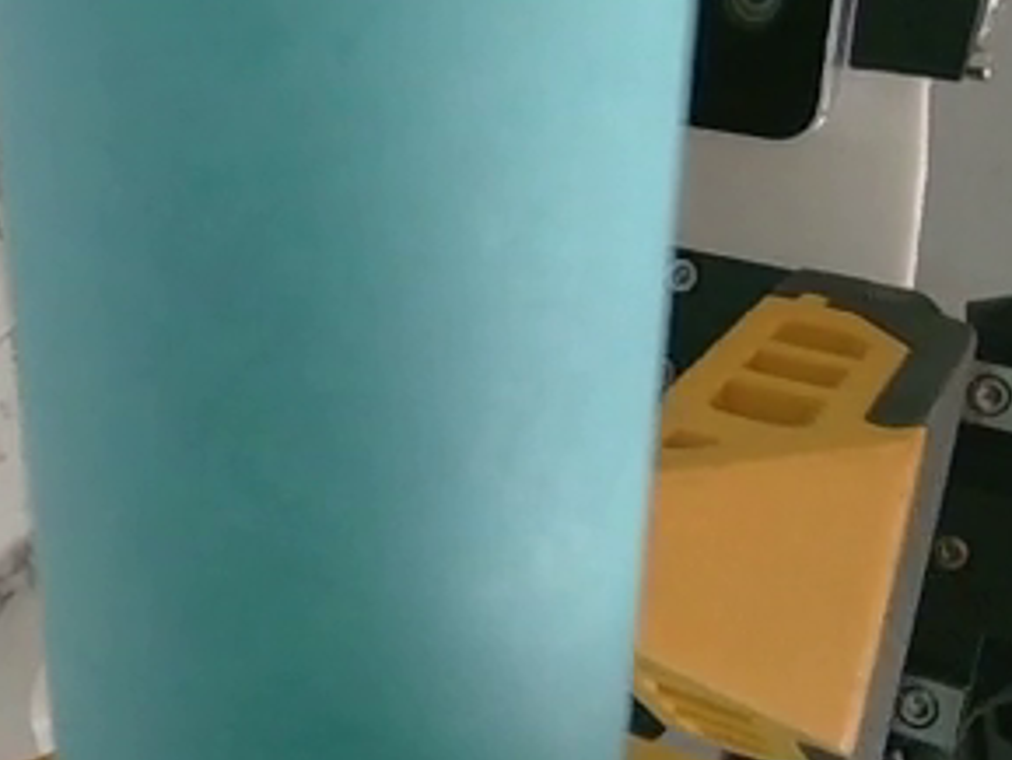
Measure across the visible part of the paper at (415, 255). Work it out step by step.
Physical span ≈ 2.2 cm
Opposite edges: (8, 255), (667, 255)
Span in the image = 667 - 8 = 659 px
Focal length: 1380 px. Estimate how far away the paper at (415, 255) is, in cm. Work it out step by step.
Distance = focal length * physical span / span in the image = 1380 * 2.2 / 659 = 4.6 cm
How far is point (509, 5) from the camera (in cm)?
4.1
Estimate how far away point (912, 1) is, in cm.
19.6
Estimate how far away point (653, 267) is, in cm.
4.7
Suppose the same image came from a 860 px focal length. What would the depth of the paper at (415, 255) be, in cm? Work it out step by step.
Distance = focal length * physical span / span in the image = 860 * 2.2 / 659 = 2.9 cm
